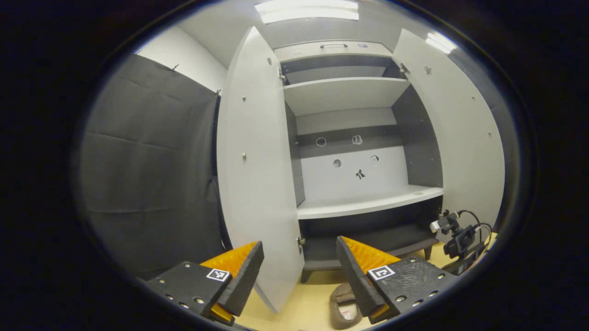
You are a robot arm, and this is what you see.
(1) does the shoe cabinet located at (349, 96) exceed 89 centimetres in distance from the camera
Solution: No.
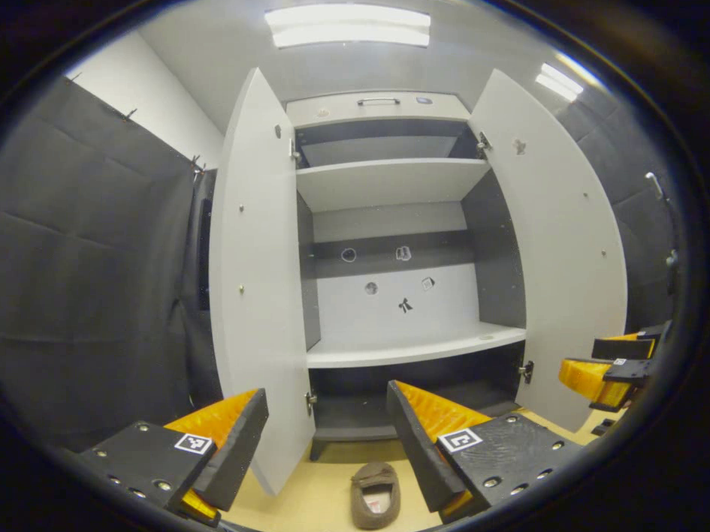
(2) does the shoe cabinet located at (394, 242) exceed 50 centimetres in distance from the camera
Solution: Yes.
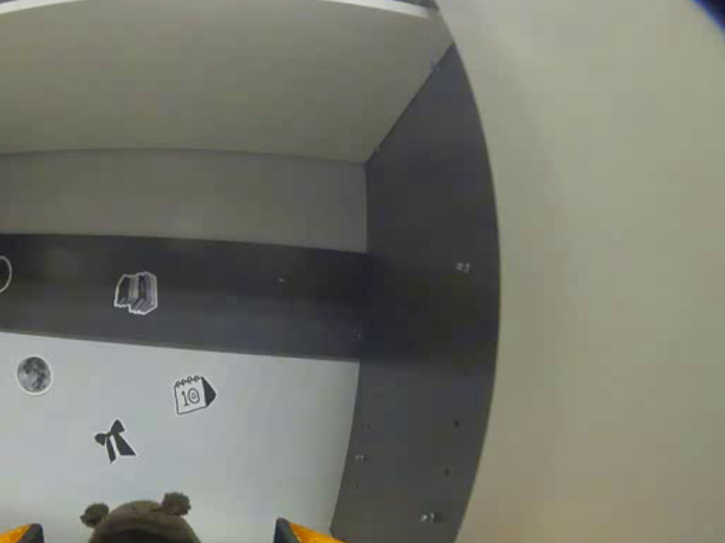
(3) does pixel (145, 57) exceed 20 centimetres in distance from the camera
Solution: Yes.
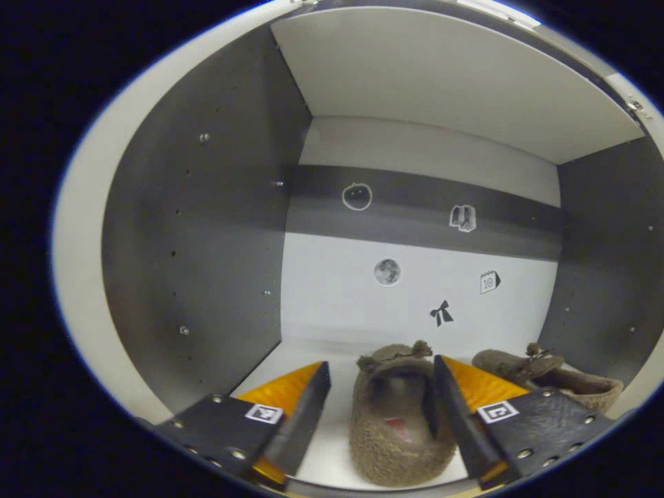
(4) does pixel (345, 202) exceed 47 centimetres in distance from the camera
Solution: No.
